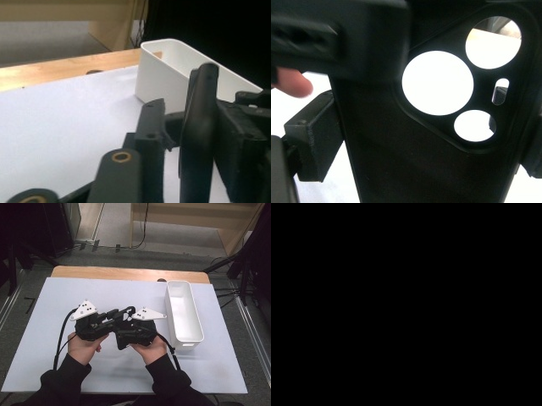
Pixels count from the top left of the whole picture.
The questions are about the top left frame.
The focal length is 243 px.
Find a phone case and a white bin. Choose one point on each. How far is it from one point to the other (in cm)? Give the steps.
Phone case: pixel (198, 145), depth ≈ 10.2 cm
White bin: pixel (173, 72), depth ≈ 34.6 cm
Gap in the image plane ≈ 7.5 cm
Depth gap = 34.6 - 10.2 = 24.4 cm
Straight-line distance = √(gap in the image plane² + depth gap²) = √(7.5² + 24.4²) = 25.5 cm
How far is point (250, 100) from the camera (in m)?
0.17
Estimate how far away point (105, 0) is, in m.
1.59
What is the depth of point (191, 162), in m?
0.10
